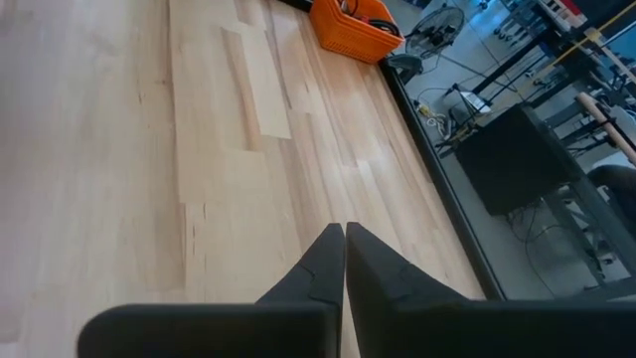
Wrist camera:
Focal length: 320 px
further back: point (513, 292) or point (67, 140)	point (513, 292)
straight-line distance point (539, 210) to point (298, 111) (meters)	2.89
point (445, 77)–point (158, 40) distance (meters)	3.52
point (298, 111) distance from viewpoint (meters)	0.43
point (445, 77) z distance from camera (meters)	3.38
